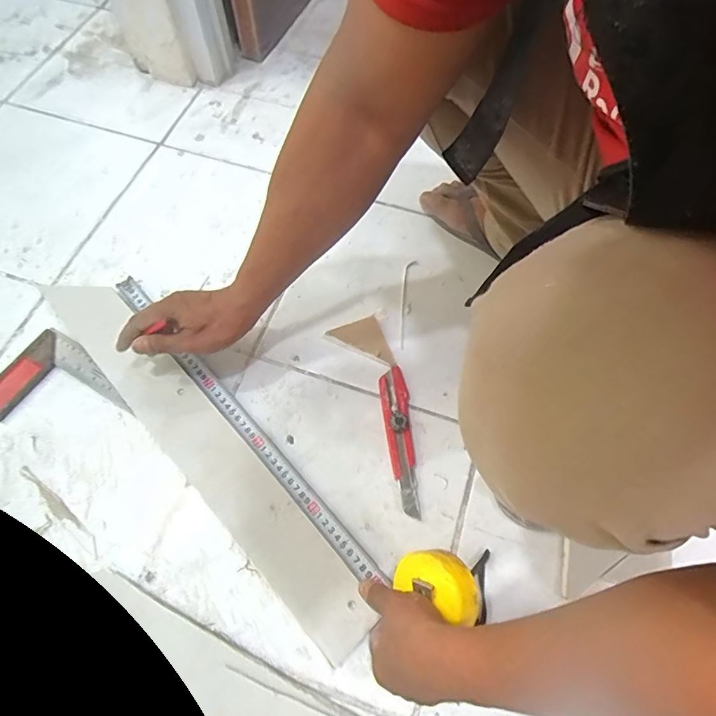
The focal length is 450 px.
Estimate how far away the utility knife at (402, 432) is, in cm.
52.5
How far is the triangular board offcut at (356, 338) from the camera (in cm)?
57.3
